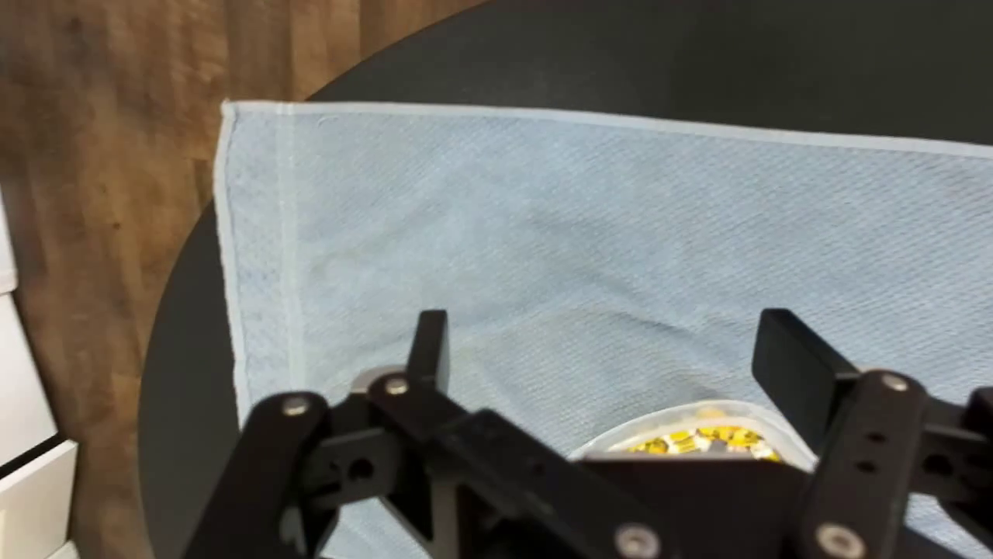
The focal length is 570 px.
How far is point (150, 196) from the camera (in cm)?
151.9
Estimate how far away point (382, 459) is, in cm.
11.6
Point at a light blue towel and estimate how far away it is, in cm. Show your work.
Pixel: (605, 234)
Edge pixels: (597, 434), (610, 116)
Size in the image = √((610 − 597)² + (434 − 116)²) = 318 px
Real size ≈ 22.0 cm
Distance from the camera = focal length × real size / size in the image = 570 × 22.0 / 318 = 39.4 cm
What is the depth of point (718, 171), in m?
0.342
